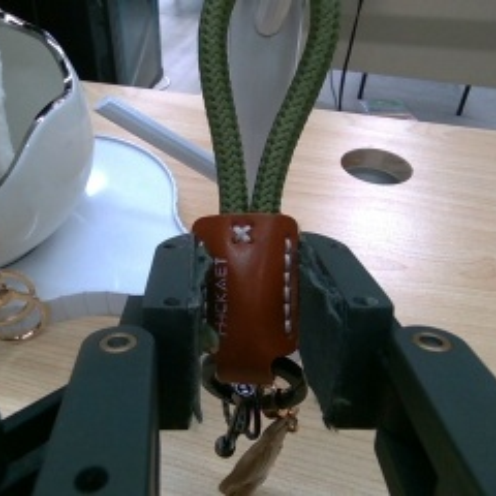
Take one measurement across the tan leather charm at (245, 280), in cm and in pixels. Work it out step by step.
Real size ≈ 3.5 cm
Edge pixels: (245, 213), (245, 383)
Apparent size = 383 - 213 = 170 px
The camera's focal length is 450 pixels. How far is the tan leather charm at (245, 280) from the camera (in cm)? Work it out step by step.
Distance from the camera = focal length * real size / apparent size = 450 * 3.5 / 170 = 9.3 cm
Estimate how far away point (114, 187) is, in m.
0.28
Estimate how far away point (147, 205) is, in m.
0.26
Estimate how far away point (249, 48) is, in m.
0.10
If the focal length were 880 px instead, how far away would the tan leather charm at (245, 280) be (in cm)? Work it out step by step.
Distance from the camera = focal length * real size / apparent size = 880 * 3.5 / 170 = 18.1 cm
